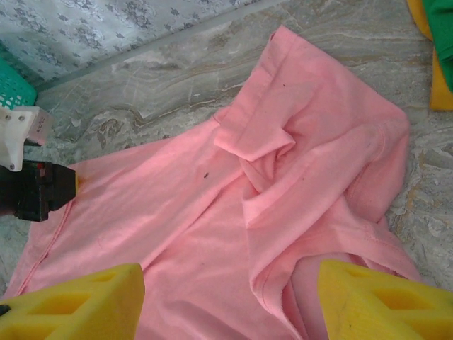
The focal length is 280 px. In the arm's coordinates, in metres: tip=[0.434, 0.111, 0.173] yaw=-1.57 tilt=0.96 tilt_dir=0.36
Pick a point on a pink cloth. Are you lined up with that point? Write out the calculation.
Pink cloth: pixel (230, 209)
Spot straight below the gripper: (318, 286)
Offset right in the image ≈ -0.075 m
Offset up in the image ≈ 0.074 m
Image right, in the arm's axes = (cos(yaw), sin(yaw)) = (cos(-1.57), sin(-1.57)) = (0.001, -1.000)
Image up, in the arm's axes = (-sin(yaw), cos(yaw)) = (1.000, 0.001)
Move = offset right × image right + offset up × image up = -0.075 × (0.001, -1.000) + 0.074 × (1.000, 0.001) = (0.074, 0.075) m
Goal = tip + move = (0.434, 0.111) + (0.074, 0.075) = (0.508, 0.186) m
Length of the move = √(0.074² + 0.075²) = 0.105 m
Lined up (within 0.02 m)? 0.105 ≥ 0.02, so no
